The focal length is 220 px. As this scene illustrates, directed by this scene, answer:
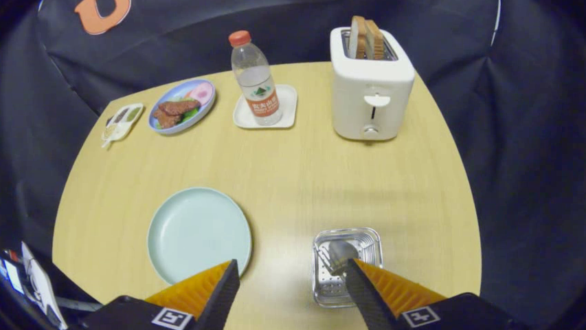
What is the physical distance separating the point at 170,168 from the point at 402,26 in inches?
30.80

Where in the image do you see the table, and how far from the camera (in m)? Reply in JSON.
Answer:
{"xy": [288, 165], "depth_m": 0.393}

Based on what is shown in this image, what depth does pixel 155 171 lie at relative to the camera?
0.432 metres

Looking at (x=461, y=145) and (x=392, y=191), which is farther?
(x=461, y=145)

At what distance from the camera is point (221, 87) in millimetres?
557

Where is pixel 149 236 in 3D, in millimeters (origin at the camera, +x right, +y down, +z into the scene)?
(-261, 146, 319)

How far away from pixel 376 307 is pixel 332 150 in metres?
0.337

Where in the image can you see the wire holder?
[325, 280]

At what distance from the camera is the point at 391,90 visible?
0.262 metres

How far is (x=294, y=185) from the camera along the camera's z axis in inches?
14.55

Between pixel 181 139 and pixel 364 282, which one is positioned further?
pixel 181 139

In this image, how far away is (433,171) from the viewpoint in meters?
0.341

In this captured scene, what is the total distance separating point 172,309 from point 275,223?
27.2 cm

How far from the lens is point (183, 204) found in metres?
0.364

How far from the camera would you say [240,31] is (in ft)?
0.867

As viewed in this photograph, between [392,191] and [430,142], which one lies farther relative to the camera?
[430,142]

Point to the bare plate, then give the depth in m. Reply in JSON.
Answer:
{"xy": [198, 234], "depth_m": 0.334}

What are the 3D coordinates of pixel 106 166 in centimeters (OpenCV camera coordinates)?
(-54.9, 0.1, 47.4)

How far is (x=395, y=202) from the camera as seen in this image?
325mm

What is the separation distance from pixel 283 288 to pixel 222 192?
0.215 m
